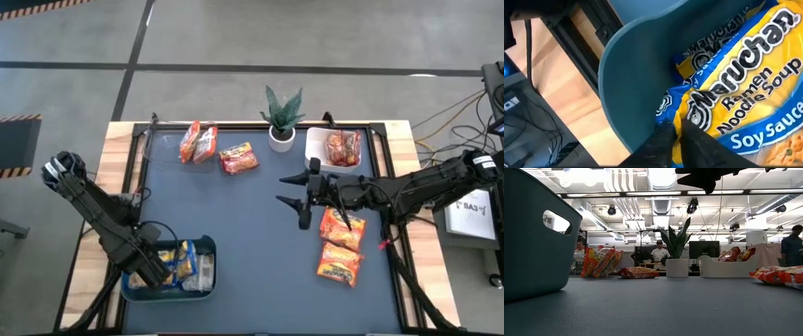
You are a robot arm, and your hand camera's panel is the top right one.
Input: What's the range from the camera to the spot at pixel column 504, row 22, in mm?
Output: about 145 mm
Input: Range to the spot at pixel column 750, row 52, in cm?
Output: about 10.7 cm
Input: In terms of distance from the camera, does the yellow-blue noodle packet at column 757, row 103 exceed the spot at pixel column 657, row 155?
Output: yes
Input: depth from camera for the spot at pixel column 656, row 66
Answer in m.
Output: about 0.150 m
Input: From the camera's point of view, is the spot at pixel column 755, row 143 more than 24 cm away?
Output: no
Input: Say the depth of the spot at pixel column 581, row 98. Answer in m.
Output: about 0.279 m
